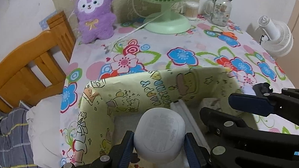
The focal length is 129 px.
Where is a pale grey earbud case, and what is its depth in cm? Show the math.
Location: (160, 134)
Opposite edges: (135, 130), (183, 141)
Span in the image = √((183 − 135)² + (141 − 130)²) = 49 px
Physical span ≈ 4.3 cm
Distance = focal length × physical span / span in the image = 129 × 4.3 / 49 = 11.3 cm
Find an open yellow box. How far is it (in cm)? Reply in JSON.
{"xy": [136, 93], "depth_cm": 16.5}
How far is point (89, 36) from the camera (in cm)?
34.2
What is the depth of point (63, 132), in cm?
20.7
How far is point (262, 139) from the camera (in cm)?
4.8
